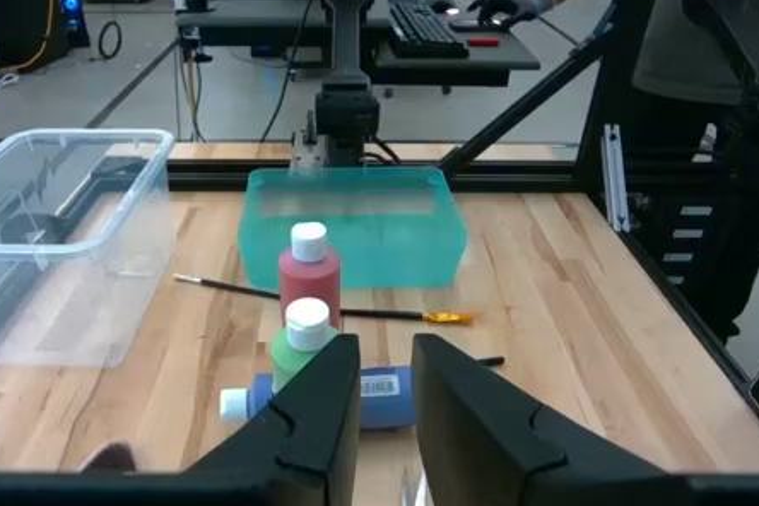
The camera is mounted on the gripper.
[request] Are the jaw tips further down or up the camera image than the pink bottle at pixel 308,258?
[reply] down
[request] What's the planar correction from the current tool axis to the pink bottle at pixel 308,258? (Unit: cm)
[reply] left 3.4cm and down 8.9cm
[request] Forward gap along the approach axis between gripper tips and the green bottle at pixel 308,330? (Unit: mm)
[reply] 203mm
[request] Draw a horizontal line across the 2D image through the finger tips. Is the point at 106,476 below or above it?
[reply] below
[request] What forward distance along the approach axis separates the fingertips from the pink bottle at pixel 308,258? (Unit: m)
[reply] 0.301m
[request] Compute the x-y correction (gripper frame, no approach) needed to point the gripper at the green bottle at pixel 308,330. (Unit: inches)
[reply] left 1.1in and down 3.9in
